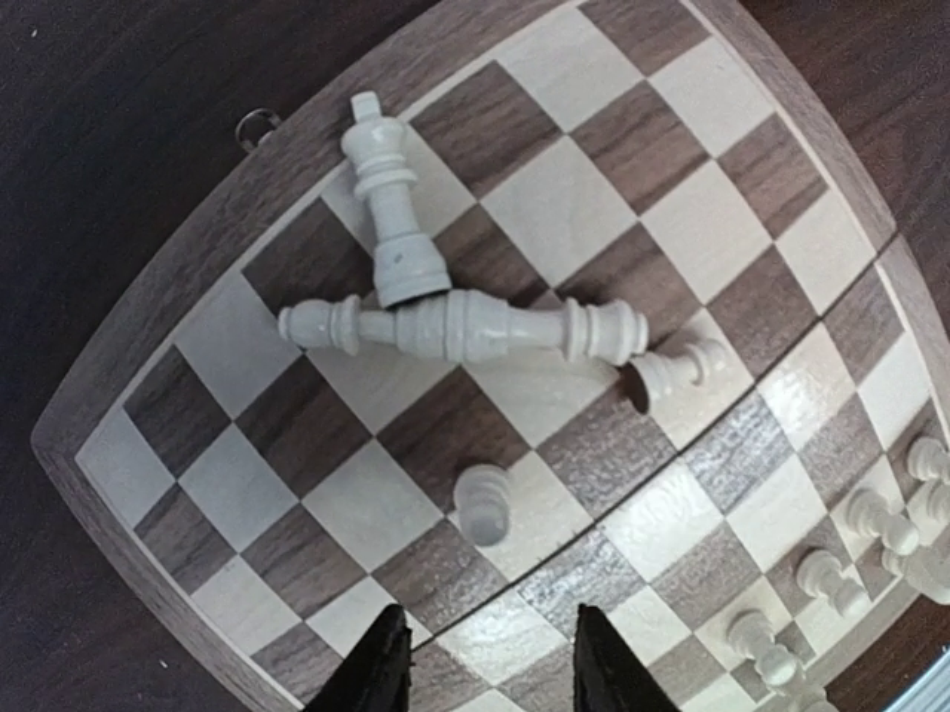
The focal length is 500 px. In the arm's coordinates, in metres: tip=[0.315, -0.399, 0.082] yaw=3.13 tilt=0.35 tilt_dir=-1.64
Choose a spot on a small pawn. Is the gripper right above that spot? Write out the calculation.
Small pawn: at (820, 577)
Spot straight below the gripper: (490, 546)
Gap right in the image ≈ 0.108 m
Gap up in the image ≈ -0.018 m
Image right, in the arm's axes = (cos(yaw), sin(yaw)) = (cos(3.13), sin(3.13)) = (-1.000, 0.012)
Image up, in the arm's axes = (-sin(yaw), cos(yaw)) = (-0.012, -1.000)
Move = gap right * image right + gap up * image up = 0.108 * (-1.000, 0.012) + (-0.018) * (-0.012, -1.000) = (-0.108, 0.019) m
Goal = tip + move = (0.315, -0.399) + (-0.108, 0.019) = (0.207, -0.380) m
Length of the move = sqrt((-0.108)^2 + 0.019^2) = 0.110 m
Lined up (within 0.02 m)? 0.110 >= 0.02, so no
